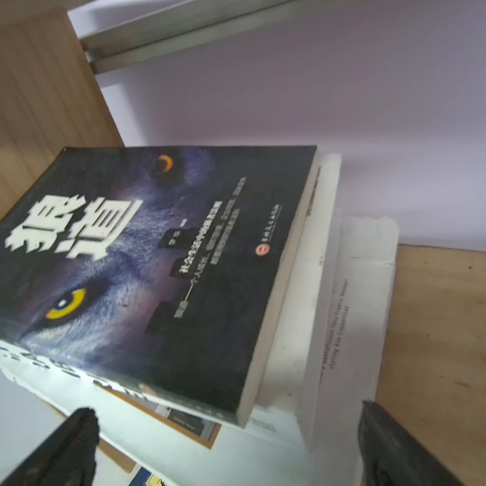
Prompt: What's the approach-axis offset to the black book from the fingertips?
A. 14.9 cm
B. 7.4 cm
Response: B

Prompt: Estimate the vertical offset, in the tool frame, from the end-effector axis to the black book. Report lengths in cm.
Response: Up 0.3 cm

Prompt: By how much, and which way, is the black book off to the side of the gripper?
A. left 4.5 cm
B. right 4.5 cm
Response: A

